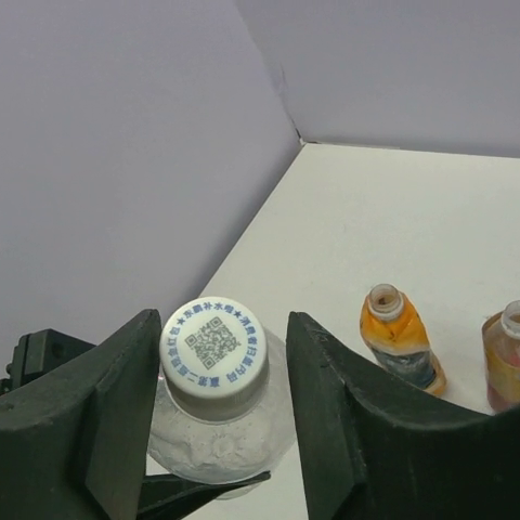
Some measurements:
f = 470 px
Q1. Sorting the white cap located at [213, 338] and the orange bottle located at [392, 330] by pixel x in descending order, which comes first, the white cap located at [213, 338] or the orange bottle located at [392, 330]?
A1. The orange bottle

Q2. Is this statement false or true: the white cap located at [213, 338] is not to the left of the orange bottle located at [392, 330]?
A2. False

